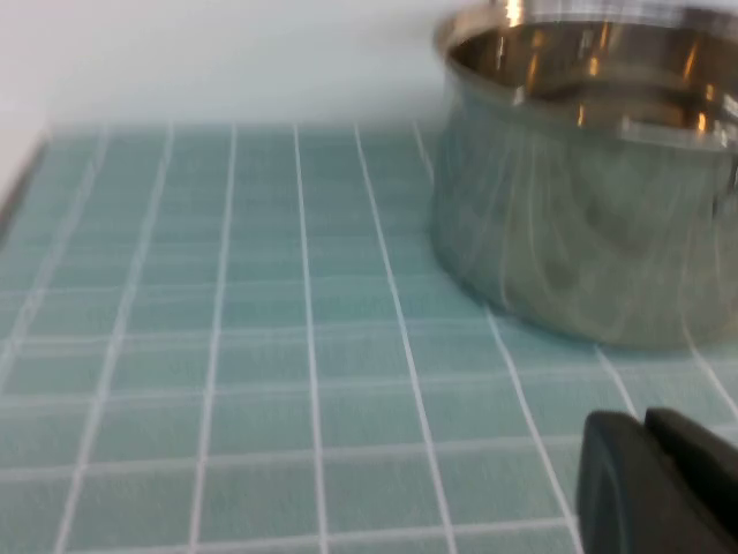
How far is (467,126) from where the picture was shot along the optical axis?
0.338 metres

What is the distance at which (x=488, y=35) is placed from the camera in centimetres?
43.2

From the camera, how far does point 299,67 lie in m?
0.543

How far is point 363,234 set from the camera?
0.435 m

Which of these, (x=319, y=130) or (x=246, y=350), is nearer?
(x=246, y=350)

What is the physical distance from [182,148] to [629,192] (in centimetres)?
33.5

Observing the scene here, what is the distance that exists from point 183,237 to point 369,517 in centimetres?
22.2

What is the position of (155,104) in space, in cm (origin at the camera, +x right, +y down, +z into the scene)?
(-16.3, -14.2, 54.6)

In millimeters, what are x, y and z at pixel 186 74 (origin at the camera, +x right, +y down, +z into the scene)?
(-136, -162, 535)

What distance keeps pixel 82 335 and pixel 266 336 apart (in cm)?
9.0

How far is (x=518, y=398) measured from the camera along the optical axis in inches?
12.85

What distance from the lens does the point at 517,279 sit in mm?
354

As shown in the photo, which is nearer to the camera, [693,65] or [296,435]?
[296,435]

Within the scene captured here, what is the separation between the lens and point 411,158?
523 millimetres

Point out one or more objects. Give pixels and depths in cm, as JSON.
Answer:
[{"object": "steel pot", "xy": [589, 196], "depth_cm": 30.6}]

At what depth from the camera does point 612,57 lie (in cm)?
46.8

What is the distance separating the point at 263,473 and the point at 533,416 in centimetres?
12.4
